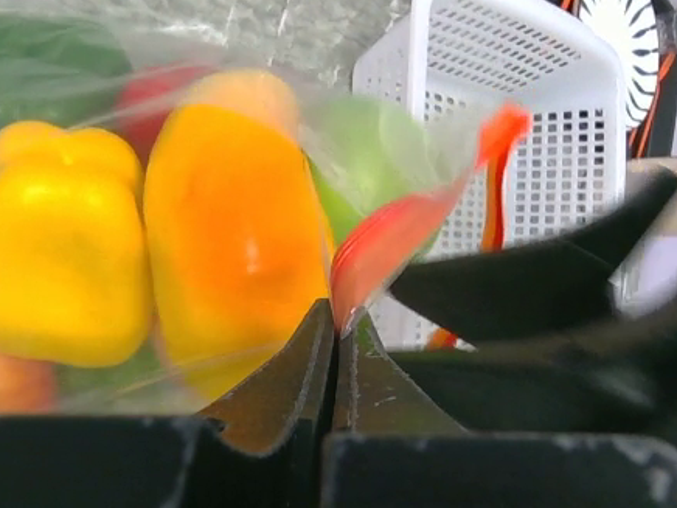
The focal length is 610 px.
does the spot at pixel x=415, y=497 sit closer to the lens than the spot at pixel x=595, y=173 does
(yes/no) yes
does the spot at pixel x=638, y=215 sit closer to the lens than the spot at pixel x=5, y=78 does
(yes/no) yes
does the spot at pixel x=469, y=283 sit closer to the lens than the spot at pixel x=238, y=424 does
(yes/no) no
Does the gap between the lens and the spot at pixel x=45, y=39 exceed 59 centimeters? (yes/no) no
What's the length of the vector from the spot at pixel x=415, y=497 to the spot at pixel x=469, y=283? Just about 21.7 centimeters.
